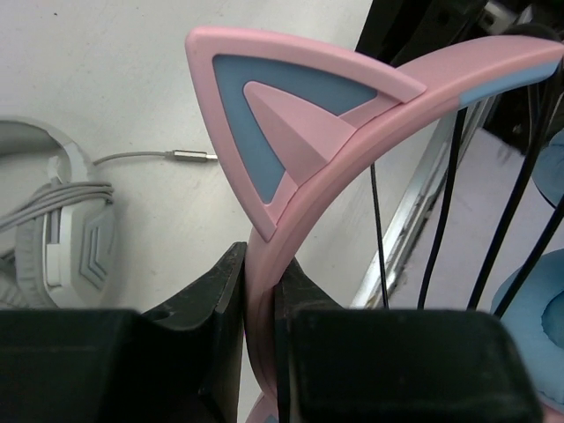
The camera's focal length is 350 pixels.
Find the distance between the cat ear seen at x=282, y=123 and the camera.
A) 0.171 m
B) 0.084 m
B)
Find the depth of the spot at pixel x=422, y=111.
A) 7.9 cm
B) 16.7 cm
A)
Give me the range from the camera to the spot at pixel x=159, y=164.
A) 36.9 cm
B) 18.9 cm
A)
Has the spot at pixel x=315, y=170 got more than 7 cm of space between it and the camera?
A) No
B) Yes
B)
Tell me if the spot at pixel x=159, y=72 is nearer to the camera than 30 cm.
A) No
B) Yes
A)
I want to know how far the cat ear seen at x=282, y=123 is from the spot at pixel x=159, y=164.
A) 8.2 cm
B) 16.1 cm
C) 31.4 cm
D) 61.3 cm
C)
